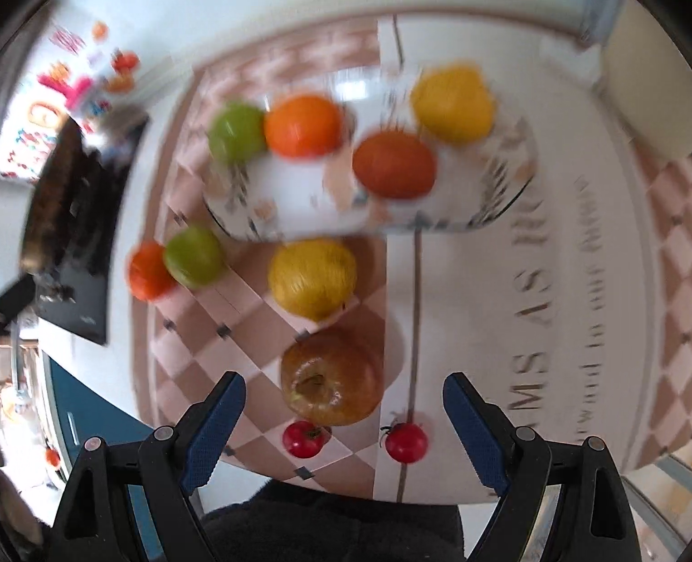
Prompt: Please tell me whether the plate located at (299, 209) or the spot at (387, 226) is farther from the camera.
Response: The plate located at (299, 209).

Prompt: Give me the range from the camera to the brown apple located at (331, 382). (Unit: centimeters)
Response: 14.9 cm.

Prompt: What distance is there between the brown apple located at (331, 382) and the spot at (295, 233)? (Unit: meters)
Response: 0.107 m.

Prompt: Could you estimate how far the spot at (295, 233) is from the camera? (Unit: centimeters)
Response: 19.9 cm.

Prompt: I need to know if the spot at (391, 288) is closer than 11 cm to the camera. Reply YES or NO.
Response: NO.

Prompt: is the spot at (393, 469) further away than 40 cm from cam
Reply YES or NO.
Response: NO.

